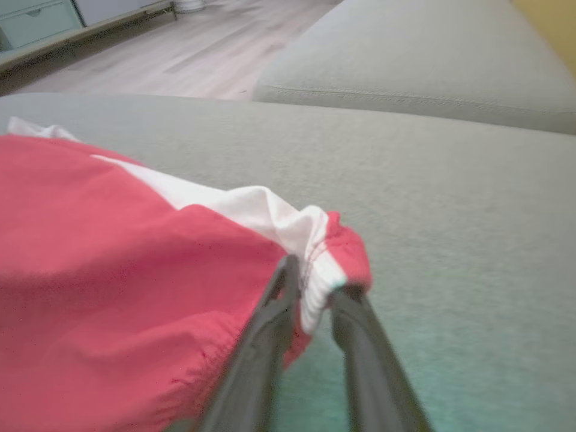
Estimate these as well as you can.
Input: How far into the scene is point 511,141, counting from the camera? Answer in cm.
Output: ~25.8 centimetres
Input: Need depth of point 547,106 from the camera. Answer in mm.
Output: ~393 millimetres
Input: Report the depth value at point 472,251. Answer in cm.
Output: ~16.4 centimetres
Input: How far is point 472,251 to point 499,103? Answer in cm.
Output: ~35.8 centimetres
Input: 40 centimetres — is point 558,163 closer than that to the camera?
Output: yes
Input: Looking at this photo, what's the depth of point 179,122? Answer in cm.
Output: ~32.1 centimetres
